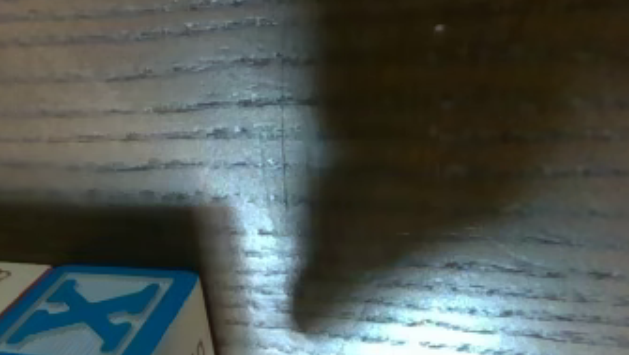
Query: What's the 3D distance point (184, 340) to point (552, 282)?
Result: 2 inches
Query: Is distance camera to point (457, 10) smaller than 5 inches? (Y/N)
Result: Y
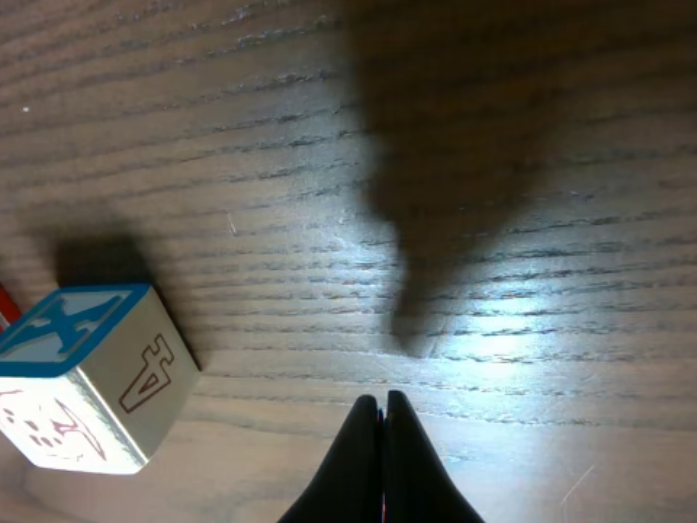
Query: What's the 3D distance point (424, 148) to point (13, 477)?
Result: 9 inches
Query: Is distance camera to point (397, 345) smaller than 2 inches? (Y/N)
Result: N
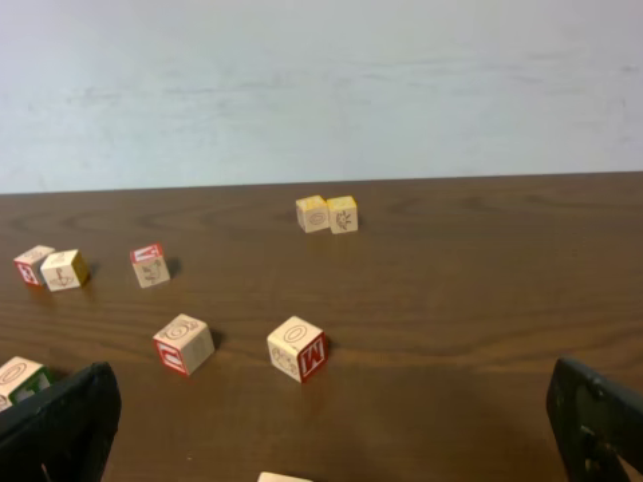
Query: What's the 3D distance point (47, 93) to point (367, 145)?
Result: 18 inches
Query: Is distance camera to point (367, 145) smaller than 14 inches? (Y/N)
Result: N
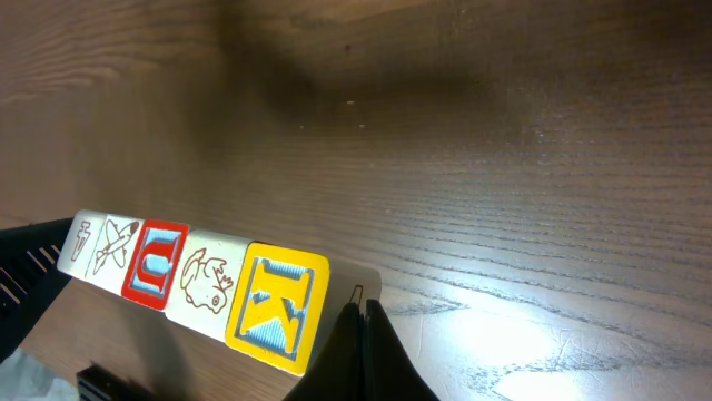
Query: What's the 3D distance point (33, 69) to point (603, 243)?
Result: 27 inches
Query: Is distance camera to point (118, 68) smaller than 40 inches? (Y/N)
Result: Y
